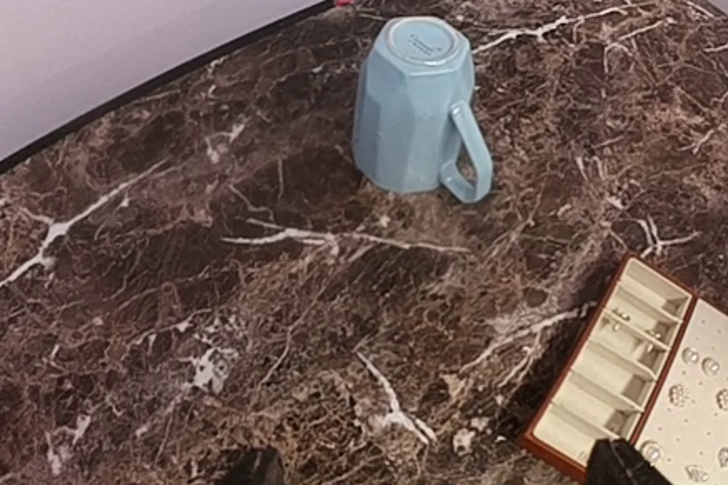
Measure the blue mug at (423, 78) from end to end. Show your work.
Real size ≈ 12.4 cm
Edges: (423, 17), (423, 190)
Size in the image = 190 − 17 = 173 px
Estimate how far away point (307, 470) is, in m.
0.290
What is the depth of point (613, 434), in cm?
30.1
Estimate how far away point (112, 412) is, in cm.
29.0
